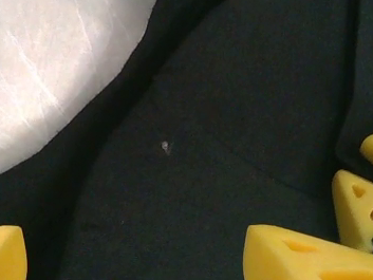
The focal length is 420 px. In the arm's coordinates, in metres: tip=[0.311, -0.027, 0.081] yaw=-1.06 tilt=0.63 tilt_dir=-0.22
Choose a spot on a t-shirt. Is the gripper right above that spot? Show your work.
T-shirt: pixel (275, 48)
Going straight down, the gripper lands at: (59, 190)
Offset right in the image ≈ 0.094 m
Offset up in the image ≈ 0.054 m
Image right, in the arm's axes = (cos(yaw), sin(yaw)) = (cos(-1.06), sin(-1.06)) = (0.489, -0.872)
Image up, in the arm's axes = (-sin(yaw), cos(yaw)) = (0.872, 0.489)
Move = offset right × image right + offset up × image up = 0.094 × (0.489, -0.872) + 0.054 × (0.872, 0.489) = (0.093, -0.056) m
New position = tip + move = (0.311, -0.027) + (0.093, -0.056) = (0.404, -0.083) m
Distance to move = √(0.093² + (-0.056)²) = 0.109 m
Lined up (within 0.02 m)? 0.109 ≥ 0.02, so no
